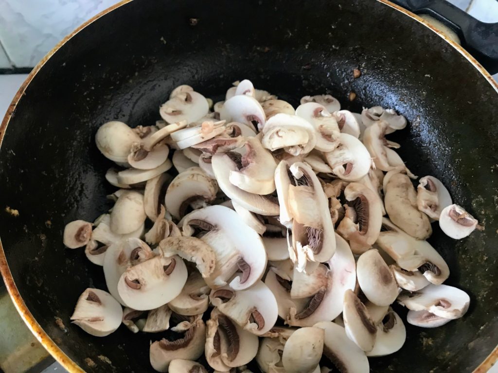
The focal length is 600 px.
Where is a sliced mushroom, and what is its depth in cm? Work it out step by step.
Position in the image: (228, 246)
Edge pixels: (201, 209), (254, 283)
Size in pixels = √((254 - 201)² + (283 - 209)²) = 91 px
True size ≈ 4.7 cm
Distance = focal length · true size / size in pixels = 600 · 4.7 / 91 = 31.0 cm
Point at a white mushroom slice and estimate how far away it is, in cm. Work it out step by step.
Position in the image: (310, 218)
Edge pixels: (302, 163), (315, 262)
Size in pixels = √((315 - 302)² + (262 - 163)²) = 100 px
True size ≈ 4.9 cm
Distance = focal length · true size / size in pixels = 600 · 4.9 / 100 = 29.4 cm
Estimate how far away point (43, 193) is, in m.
0.319
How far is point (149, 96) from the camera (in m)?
0.386
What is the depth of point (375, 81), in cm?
38.4
